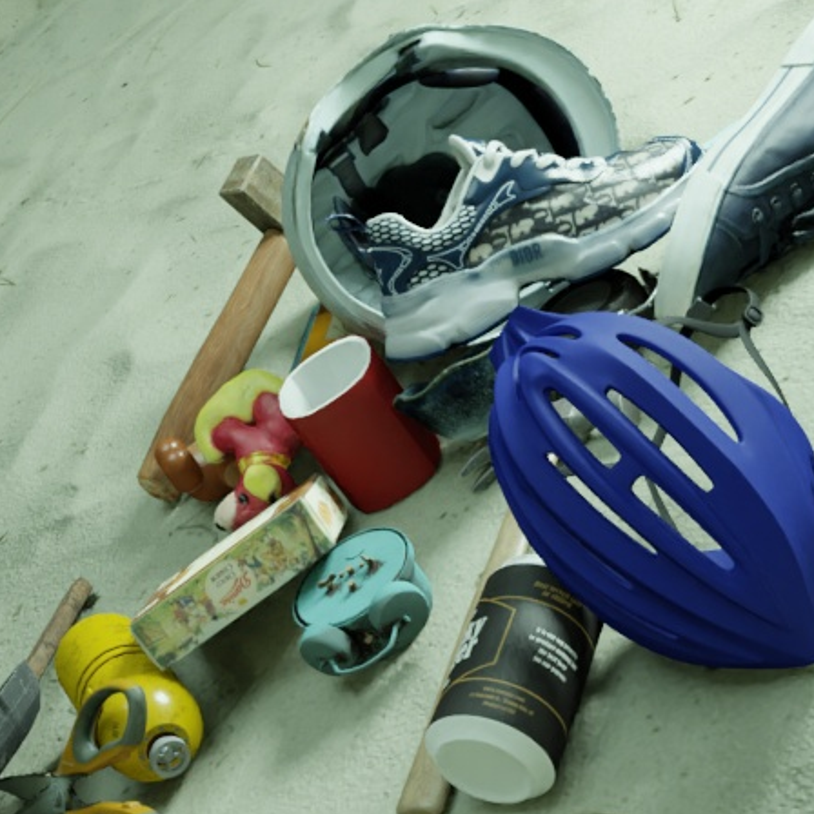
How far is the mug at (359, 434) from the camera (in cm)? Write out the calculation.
Edge pixels: (312, 354), (407, 497)
Actual size across the view ≈ 12.6 cm
Size in pixels = √((407 − 312)² + (497 − 354)²) = 172 px
Focal length ≈ 1670 px
Distance = focal length × actual size / size in pixels = 1670 × 12.6 / 172 = 122.3 cm
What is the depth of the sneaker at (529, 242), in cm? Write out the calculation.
Edge pixels: (382, 312), (699, 146)
Actual size across the view ≈ 25.1 cm
Size in pixels = √((699 − 382)² + (312 − 146)²) = 358 px
Distance = focal length × actual size / size in pixels = 1670 × 25.1 / 358 = 117.1 cm
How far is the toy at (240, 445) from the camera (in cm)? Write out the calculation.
Edge pixels: (244, 370), (244, 524)
Actual size across the view ≈ 11.7 cm
Size in pixels = 524 − 370 = 154 px
Distance = focal length × actual size / size in pixels = 1670 × 11.7 / 154 = 126.9 cm
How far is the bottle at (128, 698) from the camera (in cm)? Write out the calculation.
Edge pixels: (128, 617), (129, 778)
Actual size across the view ≈ 10.8 cm
Size in pixels = √((129 − 128)² + (778 − 617)²) = 161 px
Distance = focal length × actual size / size in pixels = 1670 × 10.8 / 161 = 112.0 cm
